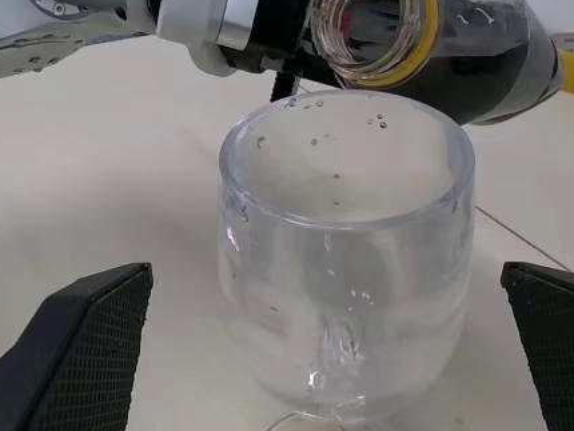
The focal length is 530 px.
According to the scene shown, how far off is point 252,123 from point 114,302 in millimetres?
89

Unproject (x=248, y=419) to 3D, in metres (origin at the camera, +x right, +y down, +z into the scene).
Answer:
(-0.019, 0.101, 0.257)

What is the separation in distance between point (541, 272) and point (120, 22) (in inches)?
7.81

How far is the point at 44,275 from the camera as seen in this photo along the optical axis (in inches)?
13.00

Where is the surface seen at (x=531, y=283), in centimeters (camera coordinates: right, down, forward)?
(4.4, 1.2, 9.4)

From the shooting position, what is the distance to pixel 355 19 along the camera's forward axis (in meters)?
0.140

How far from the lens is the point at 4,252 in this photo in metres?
0.347

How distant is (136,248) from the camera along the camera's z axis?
352 millimetres

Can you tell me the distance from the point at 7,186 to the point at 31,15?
22.3cm

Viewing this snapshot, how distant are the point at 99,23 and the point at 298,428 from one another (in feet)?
0.681

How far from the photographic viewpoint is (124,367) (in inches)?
3.39

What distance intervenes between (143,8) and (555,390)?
0.641ft

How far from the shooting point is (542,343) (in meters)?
0.091

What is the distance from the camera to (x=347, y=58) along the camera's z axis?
0.461ft

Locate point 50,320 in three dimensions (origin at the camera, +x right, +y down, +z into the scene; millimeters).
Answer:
(-32, 14, 71)

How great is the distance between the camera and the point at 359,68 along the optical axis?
0.478 ft

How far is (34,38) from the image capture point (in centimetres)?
23.3

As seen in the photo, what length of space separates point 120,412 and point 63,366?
0.024m
